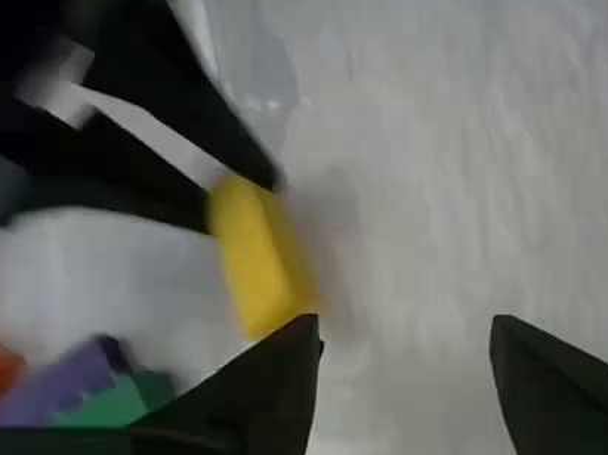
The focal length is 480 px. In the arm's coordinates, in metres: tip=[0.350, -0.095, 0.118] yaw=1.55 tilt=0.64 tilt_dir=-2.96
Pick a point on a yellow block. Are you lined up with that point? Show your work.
Yellow block: pixel (269, 279)
Where the gripper would land if lowered vertically: (406, 367)
Gap right in the picture ≈ -0.039 m
Gap up in the picture ≈ 0.022 m
Picture right, in the arm's axes = (cos(yaw), sin(yaw)) = (cos(1.55), sin(1.55)) = (0.021, 1.000)
Picture up, in the arm's axes = (-sin(yaw), cos(yaw)) = (-1.000, 0.021)
Move = gap right × picture right + gap up × picture up = -0.039 × (0.021, 1.000) + 0.022 × (-1.000, 0.021) = (-0.023, -0.039) m
New position = tip + move = (0.350, -0.095) + (-0.023, -0.039) = (0.327, -0.134) m
Length of the move = √((-0.023)² + (-0.039)²) = 0.045 m
Lined up (within 0.02 m)? 0.045 ≥ 0.02, so no
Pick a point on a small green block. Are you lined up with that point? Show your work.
Small green block: pixel (111, 409)
Where the gripper would land if lowered vertically: (406, 367)
Gap right in the picture ≈ -0.126 m
Gap up in the picture ≈ -0.020 m
Picture right, in the arm's axes = (cos(yaw), sin(yaw)) = (cos(1.55), sin(1.55)) = (0.021, 1.000)
Picture up, in the arm's axes = (-sin(yaw), cos(yaw)) = (-1.000, 0.021)
Move = gap right × picture right + gap up × picture up = -0.126 × (0.021, 1.000) + (-0.020) × (-1.000, 0.021) = (0.017, -0.126) m
New position = tip + move = (0.350, -0.095) + (0.017, -0.126) = (0.367, -0.221) m
Length of the move = √(0.017² + (-0.126)²) = 0.127 m
Lined up (within 0.02 m)? 0.127 ≥ 0.02, so no
